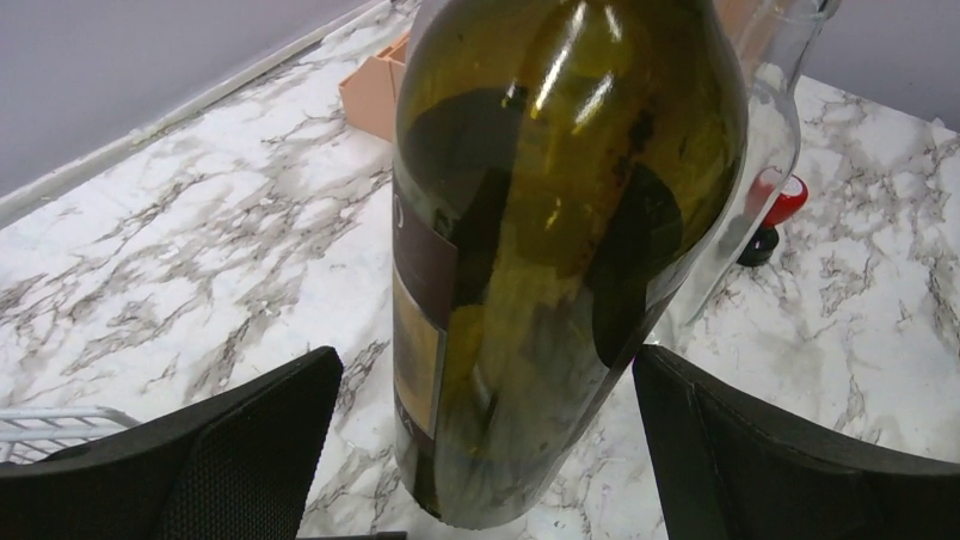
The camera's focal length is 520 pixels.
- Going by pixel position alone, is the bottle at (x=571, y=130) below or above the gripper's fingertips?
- above
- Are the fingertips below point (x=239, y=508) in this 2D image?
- no
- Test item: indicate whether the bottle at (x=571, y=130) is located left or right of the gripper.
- right
